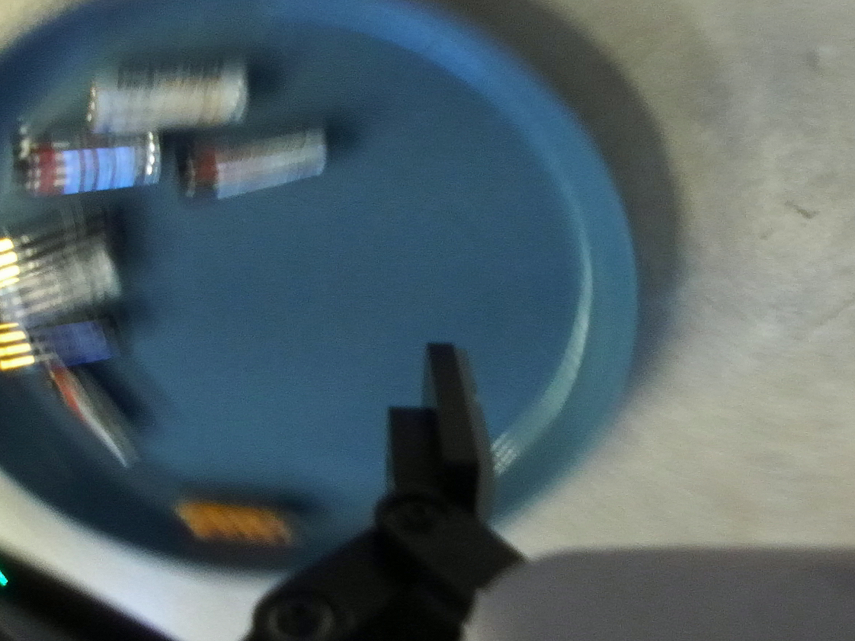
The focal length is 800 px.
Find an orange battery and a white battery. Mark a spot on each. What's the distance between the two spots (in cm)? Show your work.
Orange battery: pixel (238, 521), depth ≈ 33.6 cm
White battery: pixel (168, 99), depth ≈ 24.0 cm
Offset across the image ≈ 15.1 cm
Depth offset = 33.6 - 24.0 = 9.6 cm
Straight-line distance = √(offset across the image² + depth offset²) = √(15.1² + 9.6²) = 17.9 cm
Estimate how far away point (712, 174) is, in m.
0.26
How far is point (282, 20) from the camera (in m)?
0.24
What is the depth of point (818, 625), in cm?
6.9
